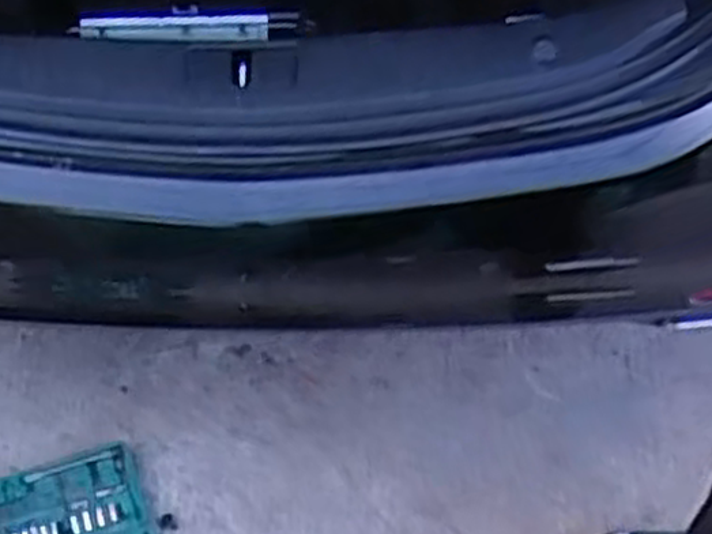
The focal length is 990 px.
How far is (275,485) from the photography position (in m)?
1.41

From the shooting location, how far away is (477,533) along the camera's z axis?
1.43 m

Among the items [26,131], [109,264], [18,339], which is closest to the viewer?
[26,131]

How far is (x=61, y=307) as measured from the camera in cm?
103.3

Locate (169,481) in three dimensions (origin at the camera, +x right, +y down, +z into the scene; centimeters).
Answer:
(-26.2, 29.8, 136.9)

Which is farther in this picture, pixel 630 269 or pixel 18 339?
pixel 18 339

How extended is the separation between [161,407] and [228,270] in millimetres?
483

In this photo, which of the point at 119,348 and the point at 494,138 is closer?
the point at 494,138

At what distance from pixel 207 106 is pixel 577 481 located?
834 millimetres

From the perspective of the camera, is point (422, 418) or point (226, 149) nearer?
point (226, 149)

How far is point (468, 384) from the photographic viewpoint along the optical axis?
1.51 m

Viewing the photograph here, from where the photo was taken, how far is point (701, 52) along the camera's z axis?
36.05 inches

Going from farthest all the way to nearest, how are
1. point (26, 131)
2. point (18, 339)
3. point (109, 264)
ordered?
point (18, 339) > point (109, 264) > point (26, 131)

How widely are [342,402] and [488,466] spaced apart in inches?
8.64

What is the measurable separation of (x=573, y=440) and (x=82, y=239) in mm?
837

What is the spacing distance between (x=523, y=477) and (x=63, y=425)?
654 mm

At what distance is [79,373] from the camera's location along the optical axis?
140.5 cm

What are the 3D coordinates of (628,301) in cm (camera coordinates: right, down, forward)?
(27.6, 3.4, 110.3)

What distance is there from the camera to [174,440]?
4.590 feet

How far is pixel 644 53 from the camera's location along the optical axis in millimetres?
924

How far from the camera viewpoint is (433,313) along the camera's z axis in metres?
1.07

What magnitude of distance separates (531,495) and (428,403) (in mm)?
183

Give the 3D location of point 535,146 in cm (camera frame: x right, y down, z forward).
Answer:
(16.1, -11.3, 95.6)
